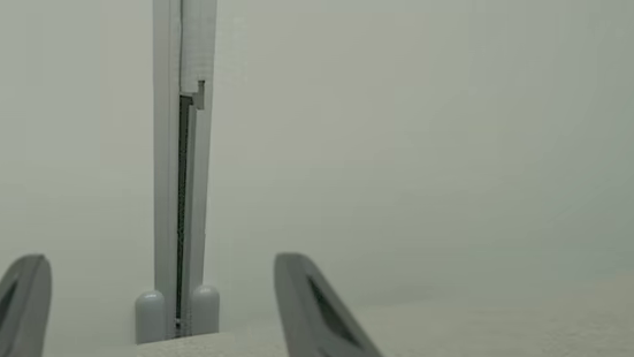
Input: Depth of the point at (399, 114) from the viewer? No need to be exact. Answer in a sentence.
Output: From where the picture was taken, the point at (399, 114) is about 0.79 metres away.
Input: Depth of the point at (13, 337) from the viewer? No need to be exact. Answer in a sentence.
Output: From where the picture was taken, the point at (13, 337) is about 0.07 metres away.
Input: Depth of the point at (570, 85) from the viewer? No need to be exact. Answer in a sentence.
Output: From where the picture was taken, the point at (570, 85) is about 0.91 metres away.
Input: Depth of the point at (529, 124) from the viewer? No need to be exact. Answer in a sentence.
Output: From where the picture was taken, the point at (529, 124) is about 0.90 metres away.
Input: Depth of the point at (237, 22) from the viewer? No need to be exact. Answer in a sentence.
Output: From where the picture was taken, the point at (237, 22) is about 0.65 metres away.
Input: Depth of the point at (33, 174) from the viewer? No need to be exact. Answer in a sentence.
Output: From where the picture was taken, the point at (33, 174) is about 0.58 metres away.
